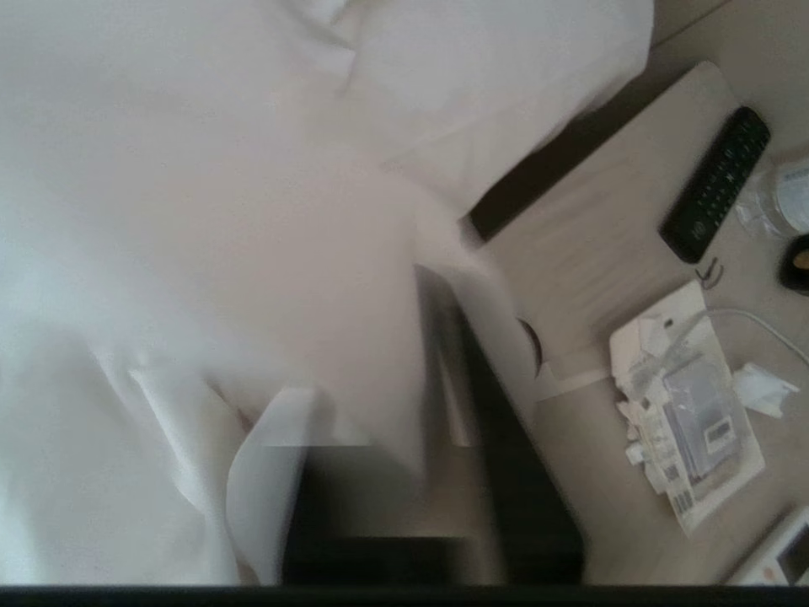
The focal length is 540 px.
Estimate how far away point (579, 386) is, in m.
0.422
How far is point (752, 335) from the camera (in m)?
0.503
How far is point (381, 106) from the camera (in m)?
0.297
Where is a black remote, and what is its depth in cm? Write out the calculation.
Pixel: (706, 199)
Edges: (695, 172), (737, 196)
Apparent size = sqrt((737 - 695)^2 + (196 - 172)^2) = 48 px
True size: about 4.3 cm
Depth = focal length * true size / apparent size = 540 * 4.3 / 48 = 48.4 cm
